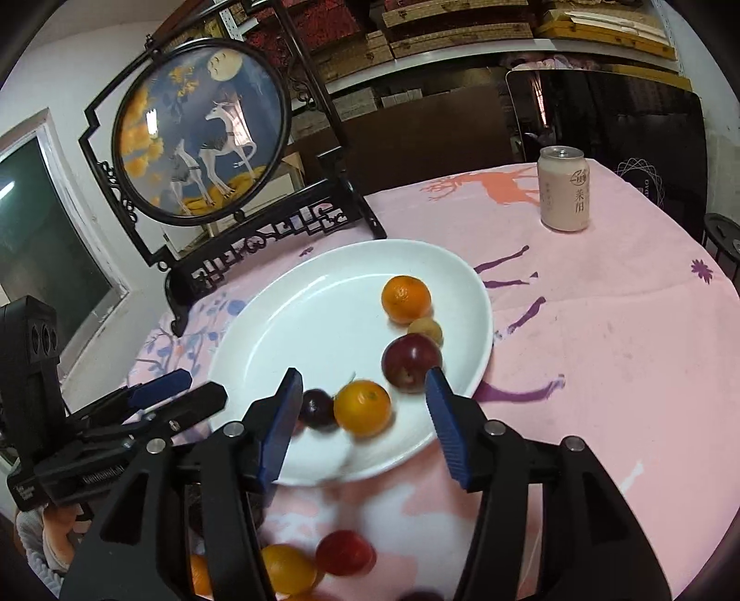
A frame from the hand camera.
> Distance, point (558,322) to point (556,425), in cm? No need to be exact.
Around 8 cm
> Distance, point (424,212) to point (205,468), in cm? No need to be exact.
Around 41 cm
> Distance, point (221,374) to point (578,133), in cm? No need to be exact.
Around 261 cm
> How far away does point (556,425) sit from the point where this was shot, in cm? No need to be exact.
Around 13 cm
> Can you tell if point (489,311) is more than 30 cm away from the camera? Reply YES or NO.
NO
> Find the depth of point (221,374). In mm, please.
Around 244 mm
